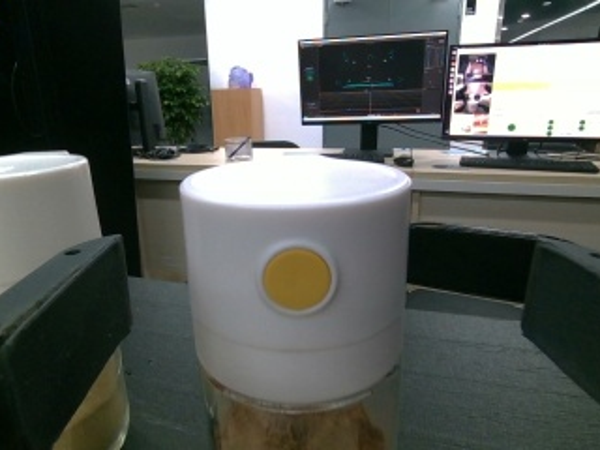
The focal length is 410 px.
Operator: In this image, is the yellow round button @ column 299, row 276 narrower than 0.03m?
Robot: Yes
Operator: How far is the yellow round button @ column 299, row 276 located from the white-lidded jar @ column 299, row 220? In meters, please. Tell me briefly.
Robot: Looks like 0.012m.
